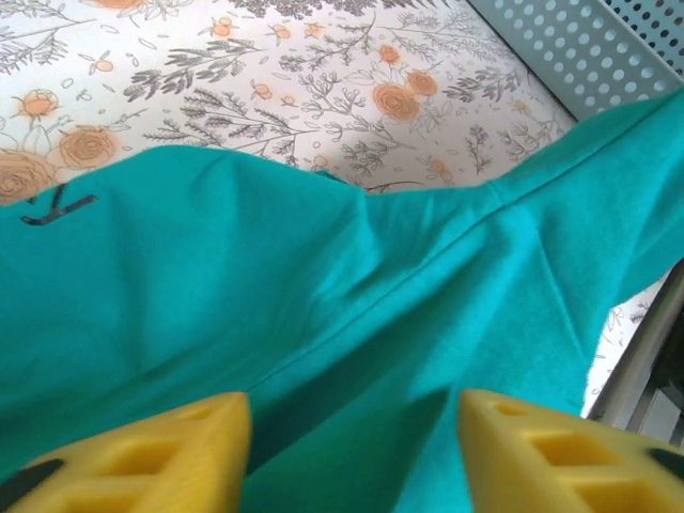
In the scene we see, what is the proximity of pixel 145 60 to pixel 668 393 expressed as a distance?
428 millimetres

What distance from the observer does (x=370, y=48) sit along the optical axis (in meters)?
0.353

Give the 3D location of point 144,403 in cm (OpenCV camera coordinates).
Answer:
(-6.7, 4.8, 13.7)

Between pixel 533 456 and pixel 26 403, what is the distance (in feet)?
0.506

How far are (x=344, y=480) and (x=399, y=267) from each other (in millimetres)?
52

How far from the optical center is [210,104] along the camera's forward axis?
0.274m

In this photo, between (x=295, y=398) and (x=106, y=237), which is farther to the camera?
(x=106, y=237)

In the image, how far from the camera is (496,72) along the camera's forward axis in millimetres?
399

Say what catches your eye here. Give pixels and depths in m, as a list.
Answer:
- basket [599,43]: 0.358 m
- t-shirt [321,321]: 0.109 m

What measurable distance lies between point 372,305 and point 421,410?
0.028m

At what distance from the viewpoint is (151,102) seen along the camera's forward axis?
0.854ft

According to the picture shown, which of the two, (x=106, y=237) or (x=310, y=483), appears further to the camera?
(x=106, y=237)

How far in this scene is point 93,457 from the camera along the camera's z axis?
2.57 inches

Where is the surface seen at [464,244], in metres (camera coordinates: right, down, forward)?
(0.031, -0.003, 0.107)

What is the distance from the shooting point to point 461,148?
33.5cm

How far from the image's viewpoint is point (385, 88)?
0.338m

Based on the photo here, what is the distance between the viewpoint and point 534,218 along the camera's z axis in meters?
0.106

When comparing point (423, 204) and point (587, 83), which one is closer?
point (423, 204)
